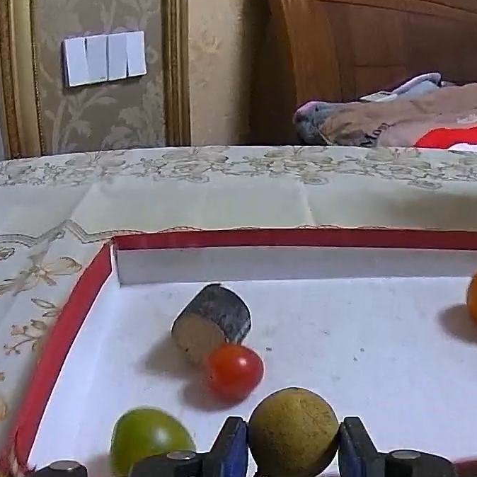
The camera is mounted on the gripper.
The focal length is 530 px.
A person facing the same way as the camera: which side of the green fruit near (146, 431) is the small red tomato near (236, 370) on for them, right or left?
right
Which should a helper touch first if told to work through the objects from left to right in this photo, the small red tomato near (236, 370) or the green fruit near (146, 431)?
the green fruit
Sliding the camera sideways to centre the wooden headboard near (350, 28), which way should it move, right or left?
right
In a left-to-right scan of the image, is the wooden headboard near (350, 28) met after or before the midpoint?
after
